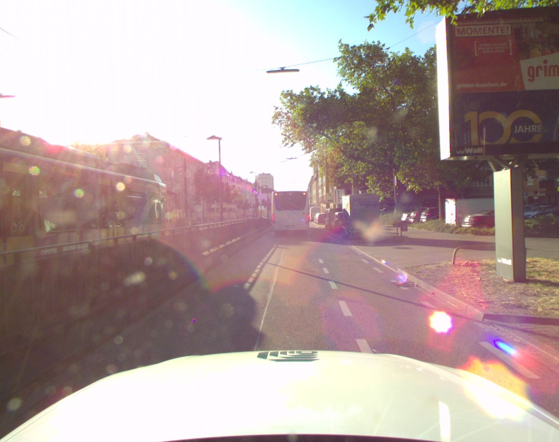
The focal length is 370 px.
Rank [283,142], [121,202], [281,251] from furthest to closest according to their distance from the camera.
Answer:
[283,142] > [281,251] > [121,202]

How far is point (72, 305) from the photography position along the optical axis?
4.84 m

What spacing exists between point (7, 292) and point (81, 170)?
269 inches

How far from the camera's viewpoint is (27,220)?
7.72m

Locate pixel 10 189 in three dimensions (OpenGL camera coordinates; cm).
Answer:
(-536, 62, -742)

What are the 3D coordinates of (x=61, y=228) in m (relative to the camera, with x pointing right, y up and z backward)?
(-5.17, -0.17, -8.83)

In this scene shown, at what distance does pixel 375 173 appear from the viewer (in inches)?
1412

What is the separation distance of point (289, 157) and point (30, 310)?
46879 millimetres

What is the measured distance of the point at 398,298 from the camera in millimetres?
6542

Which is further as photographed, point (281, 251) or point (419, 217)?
point (419, 217)

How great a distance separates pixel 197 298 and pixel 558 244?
1402 cm

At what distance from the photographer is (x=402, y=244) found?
16.5 metres

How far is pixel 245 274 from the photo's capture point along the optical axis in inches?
366

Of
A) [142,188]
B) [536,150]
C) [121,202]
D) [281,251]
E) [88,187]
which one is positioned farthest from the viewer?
[281,251]

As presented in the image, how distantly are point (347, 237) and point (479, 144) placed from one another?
544 inches

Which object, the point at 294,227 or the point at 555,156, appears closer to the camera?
the point at 555,156

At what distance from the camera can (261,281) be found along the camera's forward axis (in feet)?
27.2

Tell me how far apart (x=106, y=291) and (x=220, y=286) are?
2.61 meters

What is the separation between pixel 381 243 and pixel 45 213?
13.9 meters

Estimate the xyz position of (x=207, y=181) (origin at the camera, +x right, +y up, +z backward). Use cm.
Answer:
(-995, 543, -5149)

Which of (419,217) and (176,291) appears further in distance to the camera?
(419,217)

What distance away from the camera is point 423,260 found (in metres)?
11.2

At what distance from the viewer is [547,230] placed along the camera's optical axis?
58.7 feet
